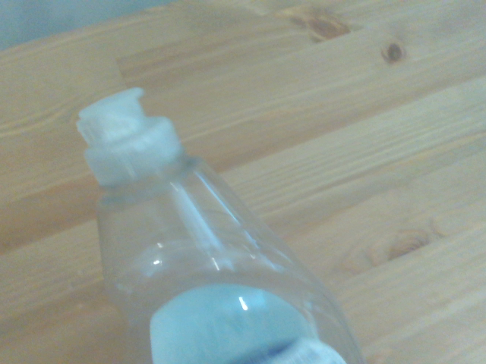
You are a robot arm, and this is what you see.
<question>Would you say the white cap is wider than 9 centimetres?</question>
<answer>No</answer>
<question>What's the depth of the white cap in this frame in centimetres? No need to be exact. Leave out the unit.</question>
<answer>34</answer>
